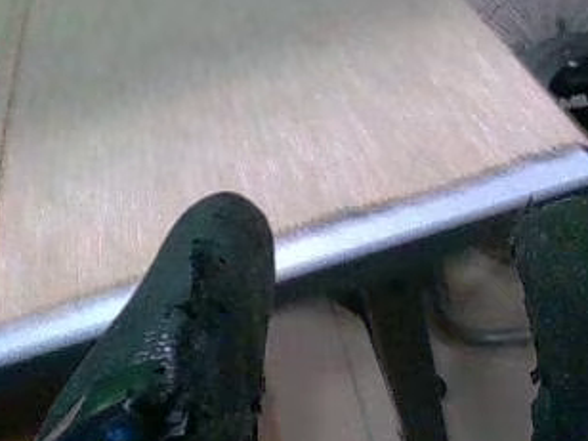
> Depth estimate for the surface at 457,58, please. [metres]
Roughly 0.313 metres
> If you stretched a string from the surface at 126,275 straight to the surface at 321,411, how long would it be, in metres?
Roughly 0.749 metres
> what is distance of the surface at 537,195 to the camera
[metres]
Roughly 0.253 metres
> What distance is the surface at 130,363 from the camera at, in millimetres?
Roughly 69 millimetres
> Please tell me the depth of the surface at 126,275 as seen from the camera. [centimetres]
Roughly 26.2 centimetres
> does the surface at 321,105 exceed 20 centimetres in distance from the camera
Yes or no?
Yes
